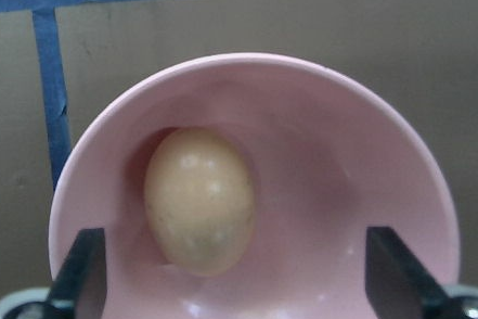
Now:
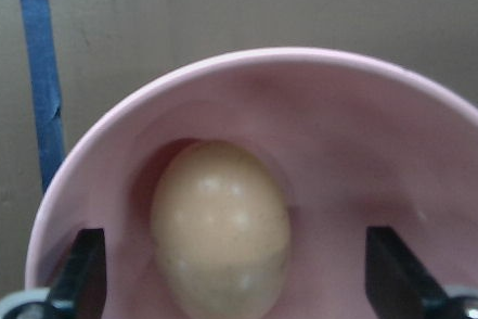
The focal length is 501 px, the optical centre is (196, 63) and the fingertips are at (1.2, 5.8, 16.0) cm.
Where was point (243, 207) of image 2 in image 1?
[216, 176]
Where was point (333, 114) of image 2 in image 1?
[283, 105]
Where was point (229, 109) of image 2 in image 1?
[203, 102]
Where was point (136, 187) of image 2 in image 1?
[131, 166]
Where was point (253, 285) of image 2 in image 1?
[223, 237]
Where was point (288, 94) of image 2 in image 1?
[248, 90]
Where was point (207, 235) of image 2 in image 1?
[190, 198]
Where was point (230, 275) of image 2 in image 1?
[209, 225]
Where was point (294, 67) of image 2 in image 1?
[251, 68]
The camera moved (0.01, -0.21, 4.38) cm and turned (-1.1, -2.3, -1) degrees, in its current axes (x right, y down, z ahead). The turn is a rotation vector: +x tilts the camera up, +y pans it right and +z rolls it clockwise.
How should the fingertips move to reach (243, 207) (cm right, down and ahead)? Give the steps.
Same point in image 1: (216, 176)
Lens distortion: small
Corrected for the turn = (216, 176) rotated by (1.1, 2.3, 1) degrees = (234, 167)
Disparity in y = 167 - 207 = -40 px
Pixels from centre = 167 - 63 = 104 px
Depth = (focal length * move down - pixels from centre * move ahead) / disparity = (501 * (-0.21) - 104 * 4.38) / (-40) = (-105.21 - 455.52) / (-40) = -560.73 / (-40) = 14.0 cm
Right of the camera = (x - centre x) * depth / focal length = (243 - 196) * 14.0 / 501 = 1.3 cm
Down from the camera = (y - centre y) * depth / focal length = (207 - 63) * 14.0 / 501 = 4.0 cm
From the fingertips = (right, down, depth) - fingertips = (1.3, 4.0, 14.0) - (1.2, 5.8, 16.0) = (0.1, -1.8, -2.0) cm
If I closed now, would that point be between the fingertips? no
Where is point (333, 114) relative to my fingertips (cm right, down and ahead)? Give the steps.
Same point in image 1: (283, 105)
Lens distortion: small
Corrected for the turn = (283, 105) rotated by (1.1, 2.3, 1) degrees = (303, 97)
Disparity in x = 303 - 333 = -30 px
Pixels from centre = 303 - 196 = 107 px
Depth = (focal length * move right - pixels from centre * move ahead) / disparity = (501 * 0.01 - 107 * 4.38) / (-30) = (5.01 - 468.66) / (-30) = -463.65 / (-30) = 15.5 cm
Right of the camera = (x - centre x) * depth / focal length = (333 - 196) * 15.5 / 501 = 4.2 cm
Down from the camera = (y - centre y) * depth / focal length = (114 - 63) * 15.5 / 501 = 1.6 cm
From the fingertips = (right, down, depth) - fingertips = (4.2, 1.6, 15.5) - (1.2, 5.8, 16.0) = (3.0, -4.2, -0.5) cm
If I closed now, would that point be between the fingertips? no
